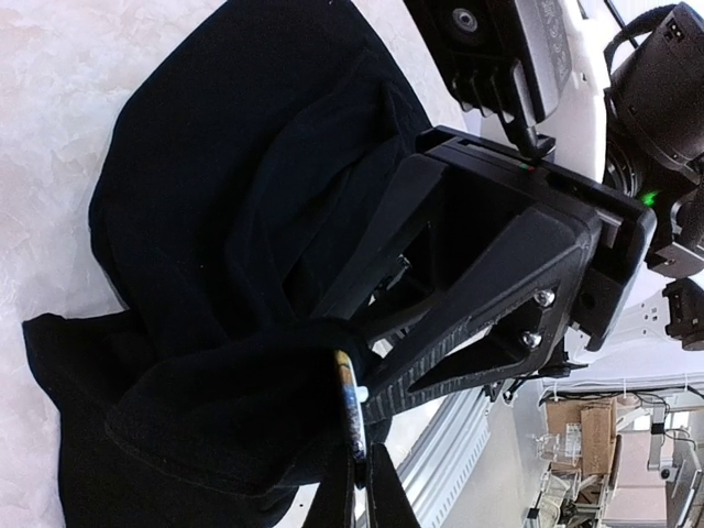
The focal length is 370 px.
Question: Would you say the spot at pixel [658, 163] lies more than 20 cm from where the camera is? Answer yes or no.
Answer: no

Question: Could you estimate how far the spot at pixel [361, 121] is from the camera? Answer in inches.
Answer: ~15.0 in

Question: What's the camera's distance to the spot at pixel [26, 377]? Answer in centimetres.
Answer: ~15.2 cm

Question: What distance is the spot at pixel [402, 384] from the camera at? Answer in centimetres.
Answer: ~10.0 cm

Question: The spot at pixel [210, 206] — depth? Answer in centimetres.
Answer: ~25.5 cm

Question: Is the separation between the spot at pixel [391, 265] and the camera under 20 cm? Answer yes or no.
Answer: yes

